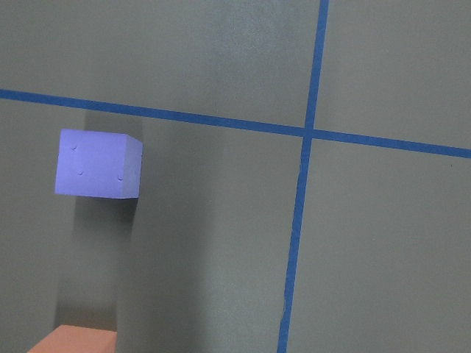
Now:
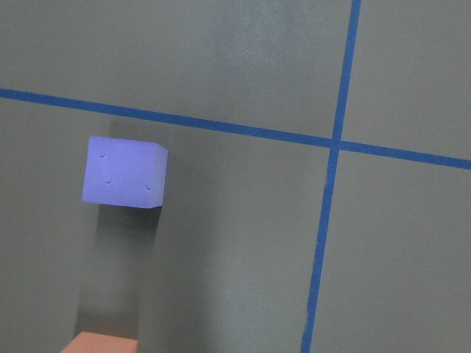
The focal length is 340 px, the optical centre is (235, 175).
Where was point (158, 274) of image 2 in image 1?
[136, 266]
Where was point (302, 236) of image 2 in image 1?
[277, 224]
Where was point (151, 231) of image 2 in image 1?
[128, 223]
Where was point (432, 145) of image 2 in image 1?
[403, 132]
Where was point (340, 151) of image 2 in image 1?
[313, 139]
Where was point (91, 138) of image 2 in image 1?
[63, 131]
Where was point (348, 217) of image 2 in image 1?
[322, 204]
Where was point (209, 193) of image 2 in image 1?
[184, 184]
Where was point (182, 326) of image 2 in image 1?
[161, 317]
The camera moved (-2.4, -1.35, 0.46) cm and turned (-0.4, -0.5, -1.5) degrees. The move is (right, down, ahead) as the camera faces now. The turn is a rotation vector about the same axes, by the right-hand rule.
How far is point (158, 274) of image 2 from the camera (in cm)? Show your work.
Same point in image 1: (136, 266)
Lens distortion: small
Without the rotation = (136, 266) rotated by (0.4, 0.5, 1.5) degrees = (137, 261)
Shift in x = 137 - 158 = -21 px
Pixels from centre = 137 - 235 = -98 px
Depth = (focal length * move right - pixels from centre * move ahead) / shift = (340 * (-2.4) - (-98) * 0.46) / (-21) = (-816 - (-45.08)) / (-21) = -770.92 / (-21) = 36.7 cm
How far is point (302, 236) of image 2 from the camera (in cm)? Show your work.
Same point in image 1: (277, 224)
Lens distortion: small
Without the rotation = (277, 224) rotated by (0.4, 0.5, 1.5) degrees = (279, 223)
Shift in x = 279 - 302 = -23 px
Pixels from centre = 279 - 235 = 44 px
Depth = (focal length * move right - pixels from centre * move ahead) / shift = (340 * (-2.4) - 44 * 0.46) / (-23) = (-816 - 20.24) / (-23) = -836.24 / (-23) = 36.4 cm
